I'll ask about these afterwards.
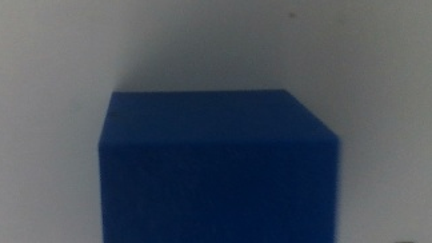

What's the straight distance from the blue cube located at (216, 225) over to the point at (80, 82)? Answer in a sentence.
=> It's about 6.4 centimetres.
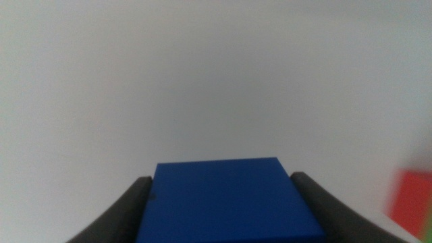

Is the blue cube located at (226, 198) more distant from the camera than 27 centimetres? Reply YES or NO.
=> NO
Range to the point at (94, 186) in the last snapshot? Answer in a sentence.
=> That's 26.7 centimetres.
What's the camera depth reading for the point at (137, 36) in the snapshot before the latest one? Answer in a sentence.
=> It's roughly 15.8 centimetres from the lens.
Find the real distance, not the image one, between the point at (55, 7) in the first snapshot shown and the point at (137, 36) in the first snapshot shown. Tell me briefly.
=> Best guess: 2.2 centimetres.
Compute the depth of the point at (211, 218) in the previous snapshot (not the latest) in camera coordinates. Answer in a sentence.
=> The camera is 11.5 centimetres from the point at (211, 218) in the previous snapshot (not the latest).
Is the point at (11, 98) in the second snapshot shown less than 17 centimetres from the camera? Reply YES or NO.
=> NO
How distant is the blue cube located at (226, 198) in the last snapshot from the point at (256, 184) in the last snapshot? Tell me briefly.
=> 2.1 centimetres
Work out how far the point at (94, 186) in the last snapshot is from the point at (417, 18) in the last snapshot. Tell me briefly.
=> Roughly 31.8 centimetres in a straight line.
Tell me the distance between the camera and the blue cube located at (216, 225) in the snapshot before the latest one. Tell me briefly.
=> 11.5 centimetres, roughly.
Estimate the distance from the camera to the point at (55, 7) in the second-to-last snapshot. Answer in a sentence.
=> It's about 15.5 centimetres away.
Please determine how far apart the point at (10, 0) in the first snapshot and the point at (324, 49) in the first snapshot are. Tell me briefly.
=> About 8.3 centimetres.
